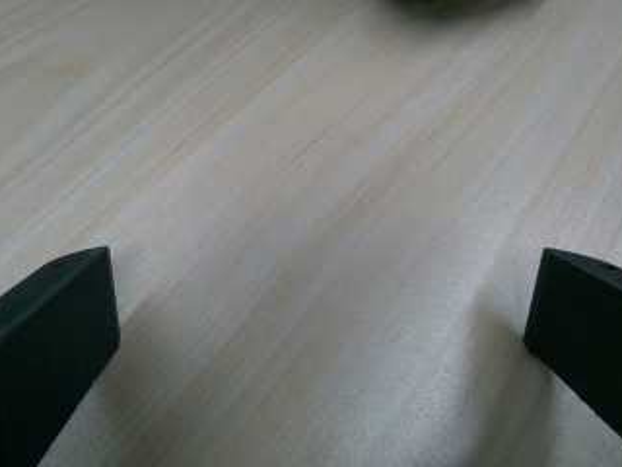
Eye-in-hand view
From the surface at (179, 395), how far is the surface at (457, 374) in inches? 2.5 inches.
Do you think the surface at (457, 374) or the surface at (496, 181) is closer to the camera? The surface at (457, 374).
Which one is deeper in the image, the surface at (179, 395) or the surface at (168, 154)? The surface at (168, 154).
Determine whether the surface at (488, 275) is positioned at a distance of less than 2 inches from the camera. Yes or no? No.
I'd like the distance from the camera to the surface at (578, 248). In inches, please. 4.5 inches.
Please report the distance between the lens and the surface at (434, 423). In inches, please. 3.7 inches.
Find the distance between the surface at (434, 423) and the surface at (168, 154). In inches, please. 3.9 inches.
